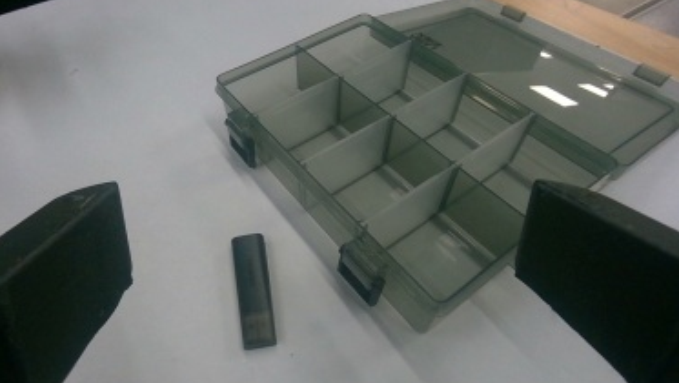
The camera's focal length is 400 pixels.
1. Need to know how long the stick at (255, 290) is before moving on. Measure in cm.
5.9 centimetres.
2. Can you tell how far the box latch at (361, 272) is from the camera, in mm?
186 millimetres.
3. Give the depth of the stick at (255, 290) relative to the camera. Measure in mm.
201 millimetres.
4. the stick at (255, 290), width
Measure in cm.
1.7 centimetres.
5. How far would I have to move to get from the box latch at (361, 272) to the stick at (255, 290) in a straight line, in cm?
5.4 centimetres.
